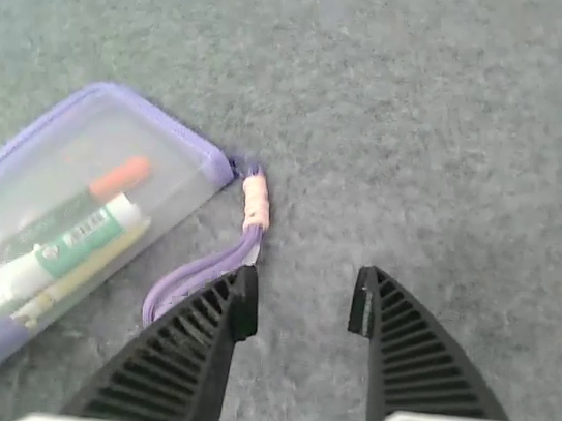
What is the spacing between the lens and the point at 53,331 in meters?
0.286

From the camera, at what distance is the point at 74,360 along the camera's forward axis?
0.902 ft

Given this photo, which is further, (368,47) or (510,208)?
(368,47)

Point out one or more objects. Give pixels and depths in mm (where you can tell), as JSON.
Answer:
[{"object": "strap", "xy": [205, 266], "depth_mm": 296}, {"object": "pouch", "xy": [90, 127], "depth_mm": 370}, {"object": "orange-capped pen", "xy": [117, 180]}, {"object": "green-labelled tube", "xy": [82, 235]}]

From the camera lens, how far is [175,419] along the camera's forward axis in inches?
3.21

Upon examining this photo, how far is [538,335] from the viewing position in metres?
0.255

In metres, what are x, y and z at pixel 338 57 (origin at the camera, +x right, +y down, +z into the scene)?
(0.049, -0.129, 0.391)

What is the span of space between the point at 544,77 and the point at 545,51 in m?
0.031

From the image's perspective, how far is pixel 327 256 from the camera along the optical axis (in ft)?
0.962

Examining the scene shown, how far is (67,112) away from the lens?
1.251ft

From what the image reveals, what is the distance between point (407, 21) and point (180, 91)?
207mm

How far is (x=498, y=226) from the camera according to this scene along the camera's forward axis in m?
0.292

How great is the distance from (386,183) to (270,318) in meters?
0.121

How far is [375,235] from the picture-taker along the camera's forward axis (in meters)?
0.297

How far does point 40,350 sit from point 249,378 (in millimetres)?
125

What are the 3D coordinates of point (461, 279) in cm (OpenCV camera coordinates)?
(10.8, 4.1, 27.6)

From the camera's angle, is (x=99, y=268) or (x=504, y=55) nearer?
(x=99, y=268)
